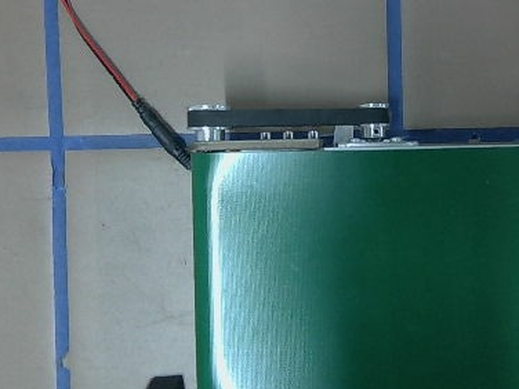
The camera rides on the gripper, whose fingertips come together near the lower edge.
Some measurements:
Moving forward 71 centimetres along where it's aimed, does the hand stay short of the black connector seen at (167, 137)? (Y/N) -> N
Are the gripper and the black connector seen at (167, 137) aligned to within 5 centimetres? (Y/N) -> N
